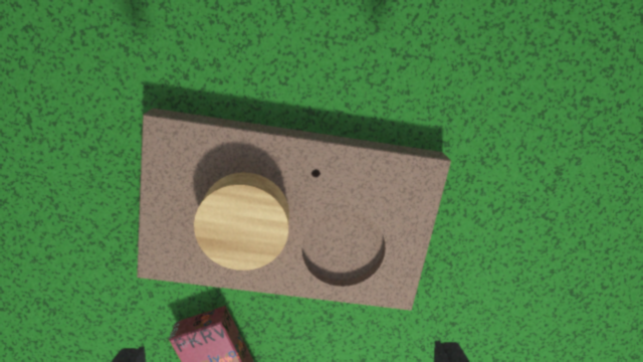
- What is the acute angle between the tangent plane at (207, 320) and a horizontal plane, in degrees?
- 90 deg
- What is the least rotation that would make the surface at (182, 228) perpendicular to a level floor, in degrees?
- 90 deg
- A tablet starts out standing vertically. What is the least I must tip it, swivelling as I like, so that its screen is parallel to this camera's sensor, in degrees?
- 71 deg
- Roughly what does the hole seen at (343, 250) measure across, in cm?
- 4 cm
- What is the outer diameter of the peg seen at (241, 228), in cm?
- 4 cm
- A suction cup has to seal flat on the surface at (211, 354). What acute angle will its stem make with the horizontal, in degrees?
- 90 deg
